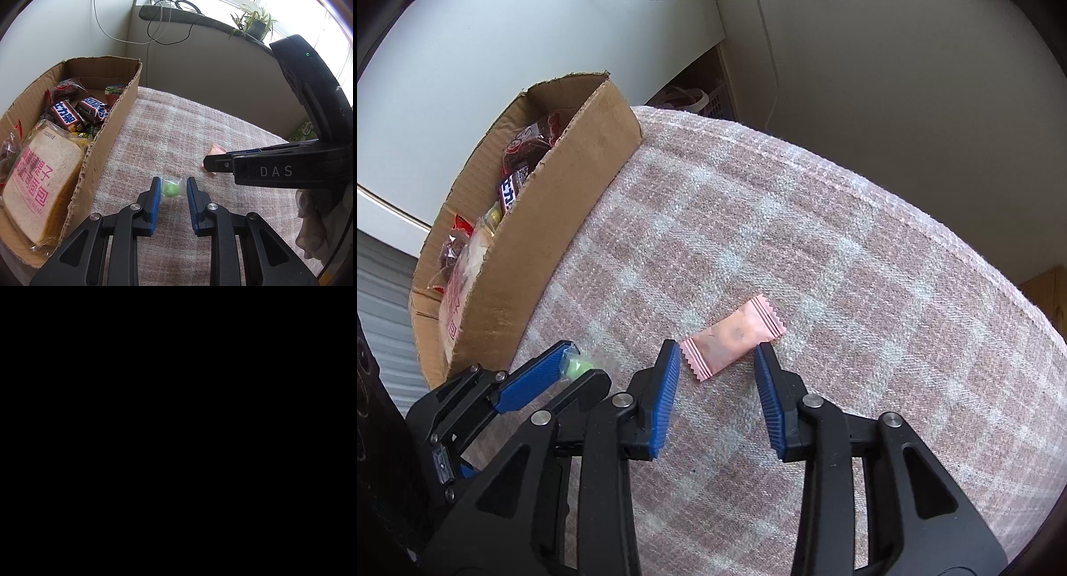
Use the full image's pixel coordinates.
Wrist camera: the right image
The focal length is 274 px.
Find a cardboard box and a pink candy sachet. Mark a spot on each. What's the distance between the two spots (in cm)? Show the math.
Cardboard box: at (543, 229), depth ≈ 14.2 cm
Pink candy sachet: at (733, 337), depth ≈ 13.3 cm
Offset across the image ≈ 12.9 cm
Depth offset = 14.2 - 13.3 = 0.9 cm
Distance = √(offset across the image² + depth offset²) = √(12.9² + 0.9²) = 12.9 cm
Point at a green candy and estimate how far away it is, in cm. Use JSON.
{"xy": [576, 365], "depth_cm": 13.2}
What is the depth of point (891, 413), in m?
0.067
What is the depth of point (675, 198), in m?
0.162
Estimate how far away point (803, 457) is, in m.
0.066
